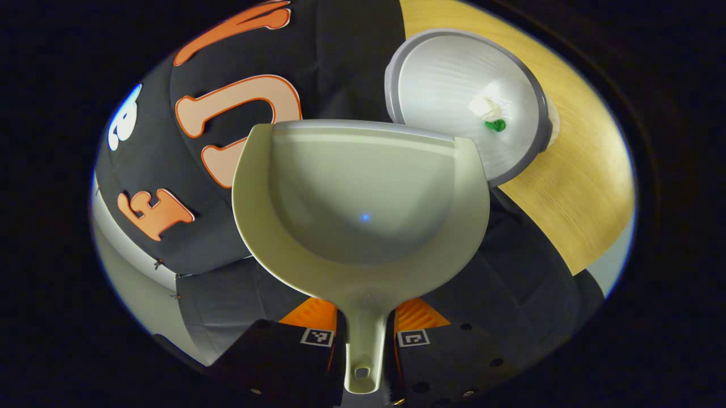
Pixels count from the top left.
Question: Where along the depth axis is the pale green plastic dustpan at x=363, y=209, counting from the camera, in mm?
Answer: The depth is 112 mm.

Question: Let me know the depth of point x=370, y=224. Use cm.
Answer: 11.4 cm from the camera.

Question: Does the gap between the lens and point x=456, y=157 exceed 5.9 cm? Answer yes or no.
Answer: Yes.

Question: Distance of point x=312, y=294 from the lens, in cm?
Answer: Estimated at 8.2 cm.

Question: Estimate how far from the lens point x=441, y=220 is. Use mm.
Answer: Roughly 114 mm.

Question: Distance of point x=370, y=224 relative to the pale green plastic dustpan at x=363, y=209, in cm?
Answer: Around 1.2 cm.

